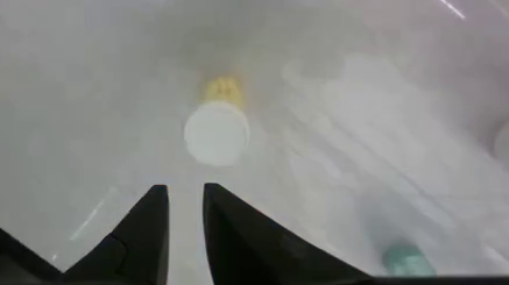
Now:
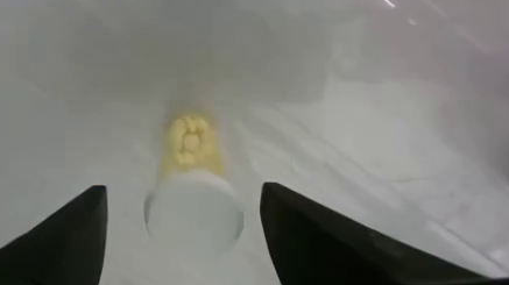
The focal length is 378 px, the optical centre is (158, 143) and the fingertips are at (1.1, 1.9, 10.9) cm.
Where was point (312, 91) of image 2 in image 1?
[326, 68]
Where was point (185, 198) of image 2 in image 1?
[214, 120]
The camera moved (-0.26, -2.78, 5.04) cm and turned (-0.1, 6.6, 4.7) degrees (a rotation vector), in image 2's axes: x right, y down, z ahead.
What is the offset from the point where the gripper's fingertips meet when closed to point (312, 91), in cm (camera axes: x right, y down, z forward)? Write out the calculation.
Same point in image 1: (326, 68)
Lens distortion: small
Corrected for the turn = (326, 68) rotated by (0.1, -6.6, -4.7) degrees = (270, 59)
Parallax in x = 270 - 312 = -42 px
Pixels from centre = 270 - 158 = 112 px
Depth = (focal length * move right - pixels from centre * move ahead) / parallax = (378 * (-0.26) - 112 * 5.04) / (-42) = (-98.28 - 564.48) / (-42) = -662.76 / (-42) = 15.8 cm
Right of the camera = (x - centre x) * depth / focal length = (312 - 158) * 15.8 / 378 = 6.4 cm
Down from the camera = (y - centre y) * depth / focal length = (91 - 143) * 15.8 / 378 = -2.2 cm
Offset = (right, down, depth) - fingertips = (6.4, -2.2, 15.8) - (1.1, 1.9, 10.9) = (5.3, -4.1, 4.9) cm
Between the fingers? no
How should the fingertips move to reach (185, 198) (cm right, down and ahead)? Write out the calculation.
Same point in image 1: (214, 120)
Lens distortion: small
Corrected for the turn = (214, 120) rotated by (0.1, -6.6, -4.7) degrees = (168, 117)
Parallax in y = 117 - 198 = -81 px
Pixels from centre = 117 - 143 = -26 px
Depth = (focal length * move down - pixels from centre * move ahead) / parallax = (378 * (-2.78) - (-26) * 5.04) / (-81) = (-1050.84 - (-131.04)) / (-81) = -919.8 / (-81) = 11.4 cm
Right of the camera = (x - centre x) * depth / focal length = (185 - 158) * 11.4 / 378 = 0.8 cm
Down from the camera = (y - centre y) * depth / focal length = (198 - 143) * 11.4 / 378 = 1.7 cm
Offset = (right, down, depth) - fingertips = (0.8, 1.7, 11.4) - (1.1, 1.9, 10.9) = (-0.3, -0.2, 0.5) cm
Between the fingers? yes
